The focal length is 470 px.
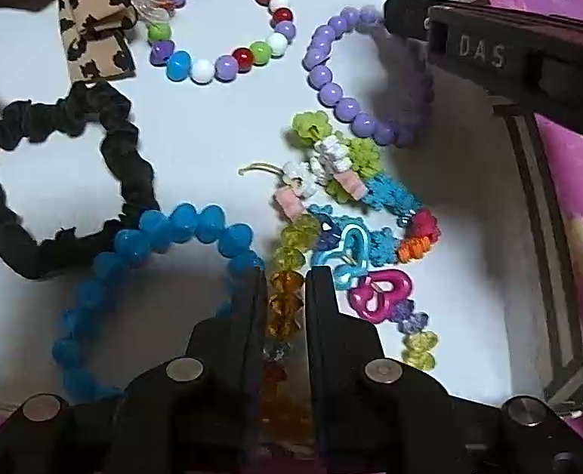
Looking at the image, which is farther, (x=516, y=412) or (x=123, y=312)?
(x=123, y=312)

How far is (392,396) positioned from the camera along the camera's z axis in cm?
7.8

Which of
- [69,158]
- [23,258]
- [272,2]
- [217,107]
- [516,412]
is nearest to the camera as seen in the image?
[516,412]

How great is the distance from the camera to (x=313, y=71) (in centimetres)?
18.3

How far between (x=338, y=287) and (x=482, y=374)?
6.7 centimetres

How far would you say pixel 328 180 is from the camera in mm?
165

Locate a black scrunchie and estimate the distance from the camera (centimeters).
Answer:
(55,176), 13.8 centimeters

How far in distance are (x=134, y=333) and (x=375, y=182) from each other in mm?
93

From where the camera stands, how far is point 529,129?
17.2 cm

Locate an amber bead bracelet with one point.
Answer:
[283, 295]

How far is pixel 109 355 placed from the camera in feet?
0.408

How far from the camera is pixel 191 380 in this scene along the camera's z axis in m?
0.079

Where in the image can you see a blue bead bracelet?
(145,295)

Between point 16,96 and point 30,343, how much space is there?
89mm

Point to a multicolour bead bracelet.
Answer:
(222, 25)

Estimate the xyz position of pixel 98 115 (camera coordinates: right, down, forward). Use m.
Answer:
(-0.063, -0.038, 0.137)

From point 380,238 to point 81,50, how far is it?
0.418 feet

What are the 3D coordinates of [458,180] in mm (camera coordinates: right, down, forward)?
(72, -23, 191)

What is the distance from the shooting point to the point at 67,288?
127 mm

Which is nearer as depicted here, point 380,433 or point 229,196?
point 380,433

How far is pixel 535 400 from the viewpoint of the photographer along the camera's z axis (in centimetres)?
7.0
